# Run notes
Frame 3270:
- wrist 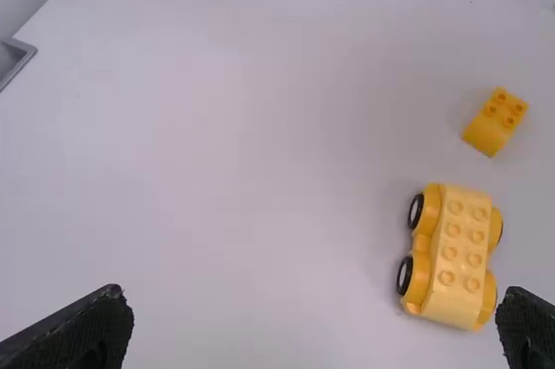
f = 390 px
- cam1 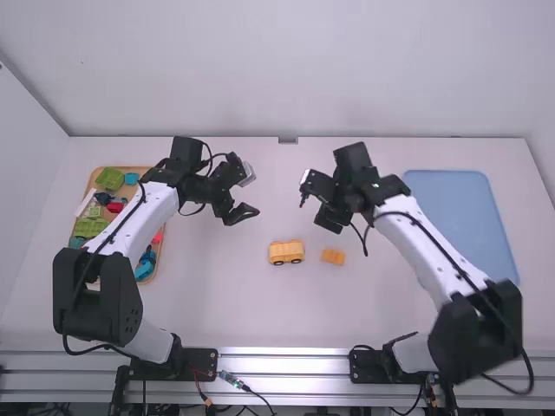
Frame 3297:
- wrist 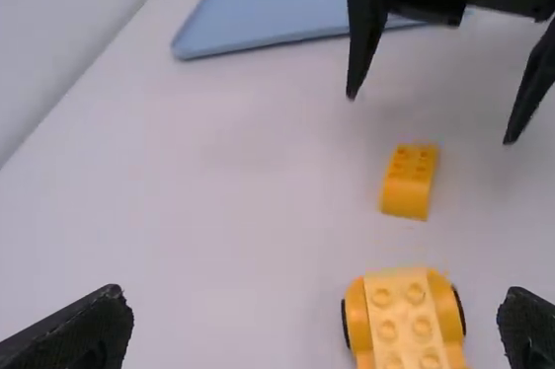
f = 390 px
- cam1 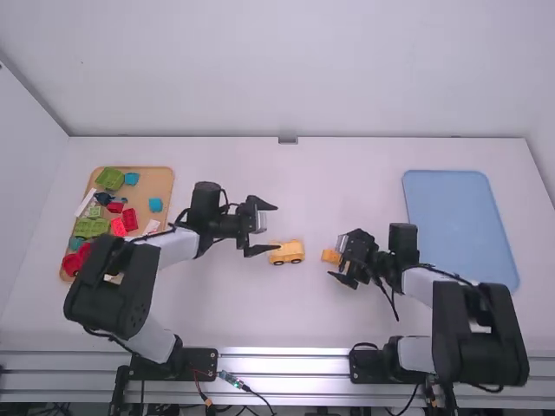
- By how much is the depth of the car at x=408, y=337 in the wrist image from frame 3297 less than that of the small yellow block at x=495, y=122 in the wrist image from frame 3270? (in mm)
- 134mm
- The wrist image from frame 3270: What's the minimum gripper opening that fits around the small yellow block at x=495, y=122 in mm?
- approximately 32mm
